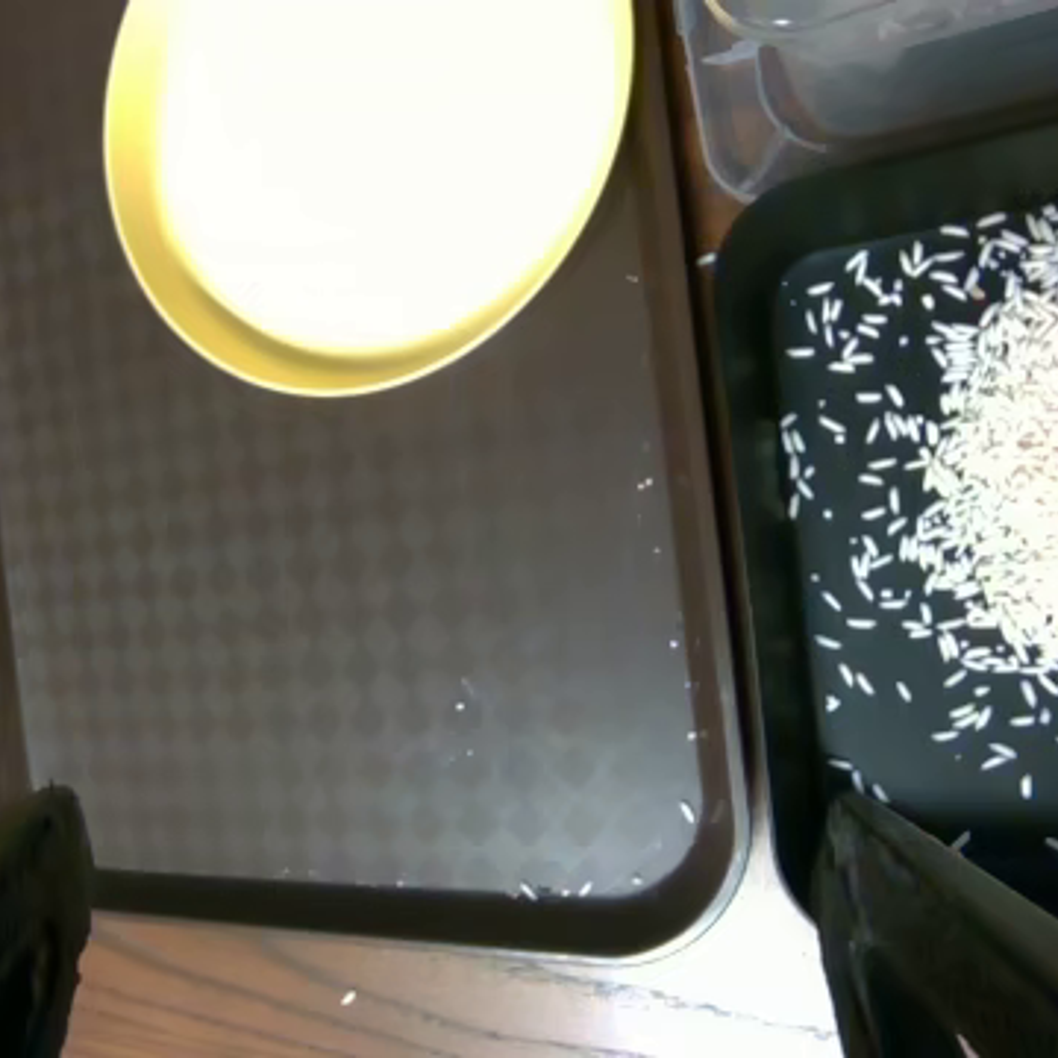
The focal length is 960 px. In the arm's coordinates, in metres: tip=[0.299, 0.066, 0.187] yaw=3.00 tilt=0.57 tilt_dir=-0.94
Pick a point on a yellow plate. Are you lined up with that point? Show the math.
Yellow plate: at (362, 145)
Going straight down, the gripper lands at: (720, 630)
Error right in the image: about -0.113 m
Error up in the image: about 0.151 m
Image right, in the arm's axes = (cos(yaw), sin(yaw)) = (cos(3.00), sin(3.00)) = (-0.990, 0.141)
Image up, in the arm's axes = (-sin(yaw), cos(yaw)) = (-0.141, -0.990)
Move = error right * image right + error up * image up = -0.113 * (-0.990, 0.141) + 0.151 * (-0.141, -0.990) = (0.091, -0.165) m
Goal = tip + move = (0.299, 0.066) + (0.091, -0.165) = (0.390, -0.099) m
Distance to move = sqrt(0.091^2 + (-0.165)^2) = 0.188 m
Lined up (within 0.02 m)? 0.188 >= 0.02, so no
